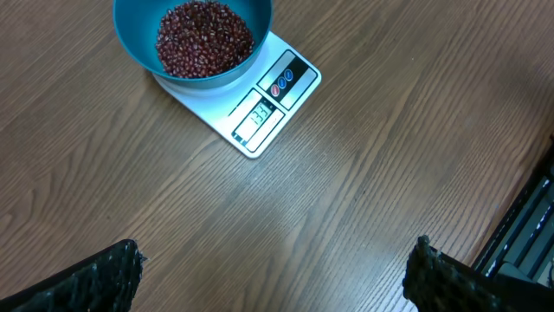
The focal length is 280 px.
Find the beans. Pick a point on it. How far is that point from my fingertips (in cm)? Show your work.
Where the fingertips would meet: at (275, 256), depth: about 9.5 cm
Beans: at (203, 39), depth: about 33.7 cm
Ahead = object depth - fingertip depth = 33.7 - 9.5 = 24.2 cm
Right of the fingertips: about -8.9 cm
Down from the fingertips: about -17.5 cm
Total distance = sqrt(ahead^2 + right^2 + down^2) = sqrt(24.2^2 + (-8.9)^2 + (-17.5)^2) = 31.2 cm
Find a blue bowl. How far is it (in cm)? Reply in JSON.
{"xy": [131, 39], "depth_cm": 29.8}
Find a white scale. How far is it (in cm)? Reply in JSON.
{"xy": [294, 90], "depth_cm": 37.5}
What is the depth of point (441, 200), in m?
0.38
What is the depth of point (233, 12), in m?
0.36
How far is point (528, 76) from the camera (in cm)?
41.7
